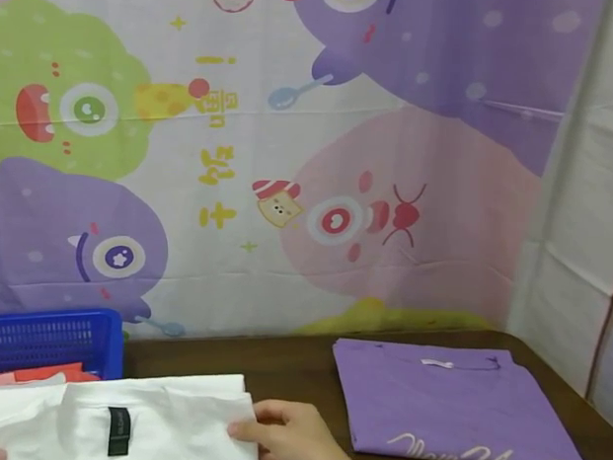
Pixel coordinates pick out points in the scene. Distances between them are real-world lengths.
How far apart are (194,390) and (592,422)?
1.897 feet

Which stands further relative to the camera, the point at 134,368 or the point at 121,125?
the point at 134,368

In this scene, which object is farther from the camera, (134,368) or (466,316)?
(466,316)

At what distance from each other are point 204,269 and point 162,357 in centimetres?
18.2

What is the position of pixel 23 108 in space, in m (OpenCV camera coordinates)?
(-0.376, -0.181, 0.596)

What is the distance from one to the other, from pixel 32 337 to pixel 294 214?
1.509 ft

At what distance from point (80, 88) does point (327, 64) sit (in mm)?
335

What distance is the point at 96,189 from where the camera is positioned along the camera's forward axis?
68.3 centimetres

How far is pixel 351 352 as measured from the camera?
0.81 meters

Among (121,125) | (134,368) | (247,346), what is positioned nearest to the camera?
(121,125)

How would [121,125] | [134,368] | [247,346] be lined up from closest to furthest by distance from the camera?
[121,125] → [134,368] → [247,346]

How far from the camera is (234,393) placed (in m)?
0.48

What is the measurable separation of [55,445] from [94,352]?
0.28m

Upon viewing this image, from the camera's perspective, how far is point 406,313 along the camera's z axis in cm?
95.5

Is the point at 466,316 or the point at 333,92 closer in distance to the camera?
the point at 333,92

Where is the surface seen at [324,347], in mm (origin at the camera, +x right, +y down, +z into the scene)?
(26, 226, 911)

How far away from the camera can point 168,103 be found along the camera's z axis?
642 mm

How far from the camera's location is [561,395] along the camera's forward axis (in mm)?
819

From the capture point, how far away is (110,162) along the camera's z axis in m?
0.67

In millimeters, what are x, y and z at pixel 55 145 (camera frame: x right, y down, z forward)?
(-346, -131, 632)

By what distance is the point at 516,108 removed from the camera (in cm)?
76.8

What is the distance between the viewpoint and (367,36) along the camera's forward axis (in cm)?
66.9

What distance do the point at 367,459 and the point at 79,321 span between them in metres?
0.44
